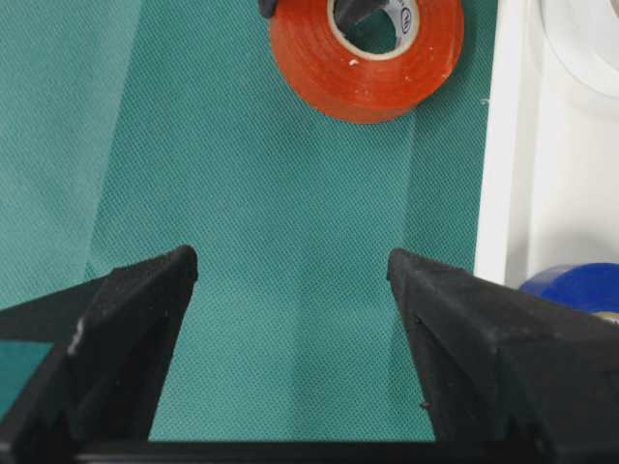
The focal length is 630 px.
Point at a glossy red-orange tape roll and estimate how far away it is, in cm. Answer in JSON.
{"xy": [355, 86], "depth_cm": 23.3}
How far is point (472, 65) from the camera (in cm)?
26.5
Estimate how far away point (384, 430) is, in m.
0.240
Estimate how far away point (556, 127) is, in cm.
26.8
